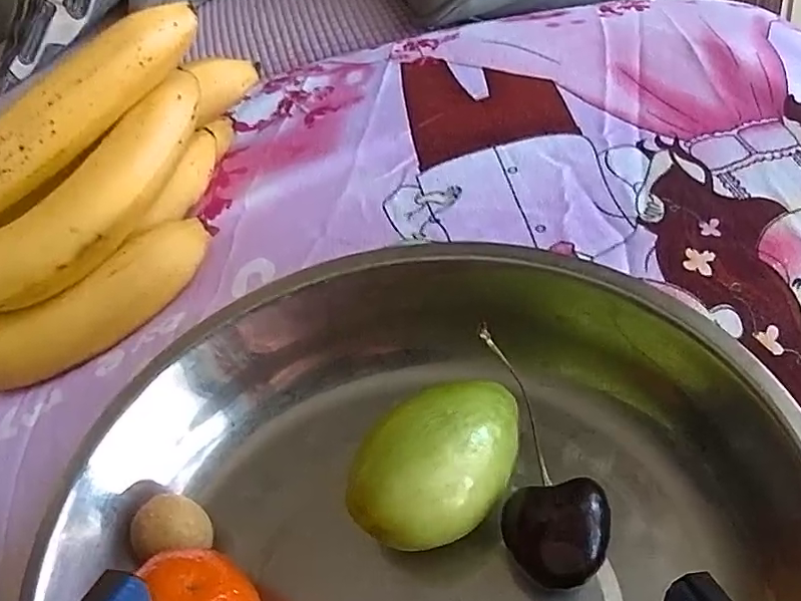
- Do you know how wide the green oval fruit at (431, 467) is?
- It's about 3.8 cm across.
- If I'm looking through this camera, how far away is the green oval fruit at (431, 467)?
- Depth: 15.6 cm.
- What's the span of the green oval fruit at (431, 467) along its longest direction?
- Approximately 5.4 cm.
